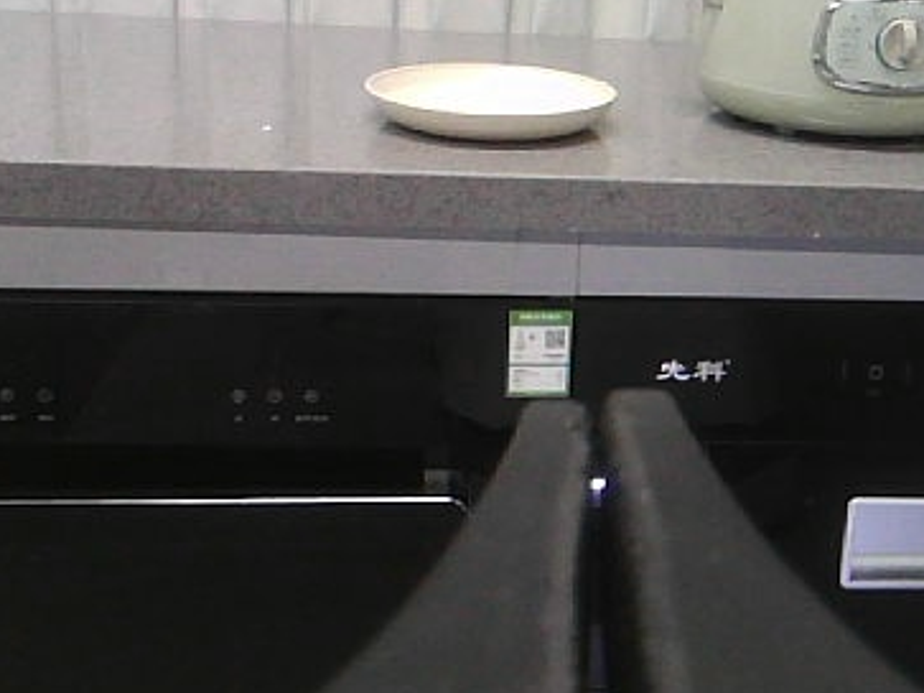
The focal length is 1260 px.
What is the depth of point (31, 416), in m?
0.839
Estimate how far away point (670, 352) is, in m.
0.872
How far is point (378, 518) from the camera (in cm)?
86.7
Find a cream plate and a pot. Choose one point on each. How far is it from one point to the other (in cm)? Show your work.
Cream plate: at (579, 100), depth ≈ 97.5 cm
Pot: at (810, 49), depth ≈ 94.5 cm
Difference in the image plane ≈ 17.8 cm
Depth difference = 97.5 - 94.5 = 3.0 cm
Straight-line distance = √(difference in the image plane² + depth difference²) = √(17.8² + 3.0²) = 18.1 cm
